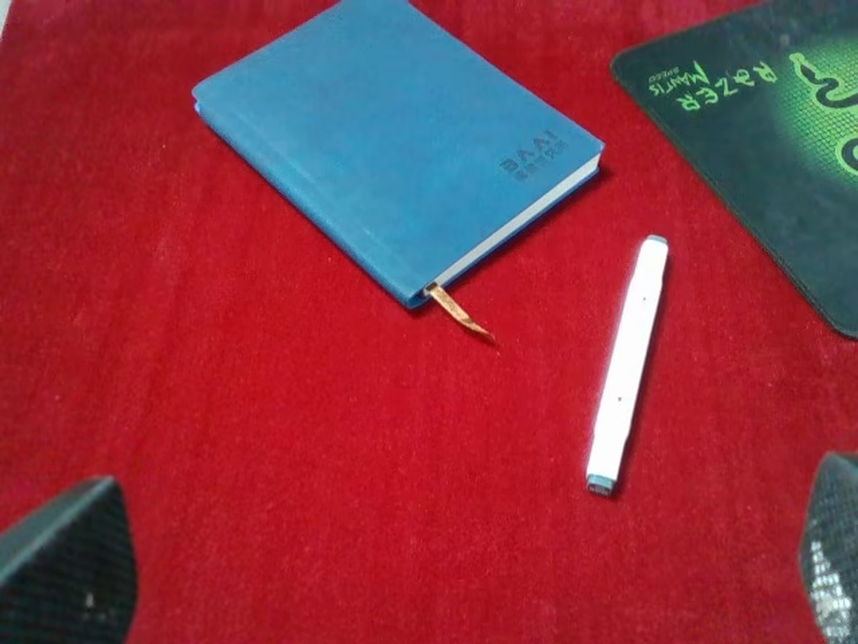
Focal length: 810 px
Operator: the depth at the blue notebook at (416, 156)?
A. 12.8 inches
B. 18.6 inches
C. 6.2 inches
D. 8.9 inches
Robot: B. 18.6 inches
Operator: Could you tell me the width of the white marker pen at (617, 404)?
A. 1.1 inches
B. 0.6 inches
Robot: B. 0.6 inches
